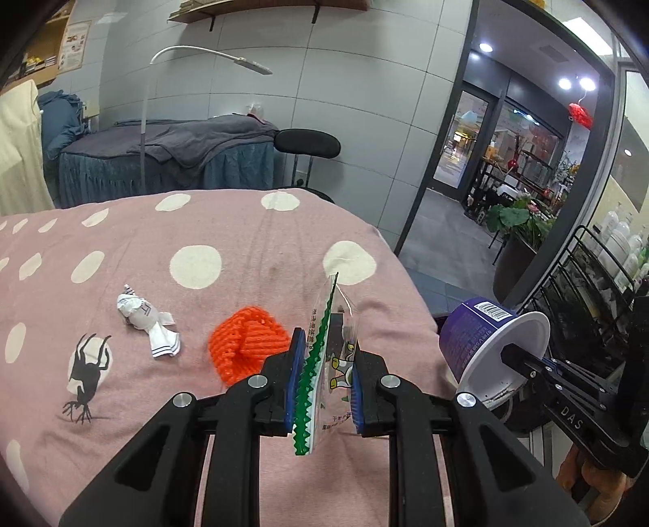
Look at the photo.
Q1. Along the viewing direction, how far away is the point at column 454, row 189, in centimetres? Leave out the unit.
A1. 378.1

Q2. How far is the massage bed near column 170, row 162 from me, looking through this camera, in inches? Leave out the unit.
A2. 24.8

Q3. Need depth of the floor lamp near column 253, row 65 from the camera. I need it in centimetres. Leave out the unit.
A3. 67.6

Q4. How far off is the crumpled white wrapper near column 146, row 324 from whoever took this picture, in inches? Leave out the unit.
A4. 7.6

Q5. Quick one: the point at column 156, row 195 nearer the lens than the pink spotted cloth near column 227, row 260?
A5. nope

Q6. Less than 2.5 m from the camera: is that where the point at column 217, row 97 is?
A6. yep

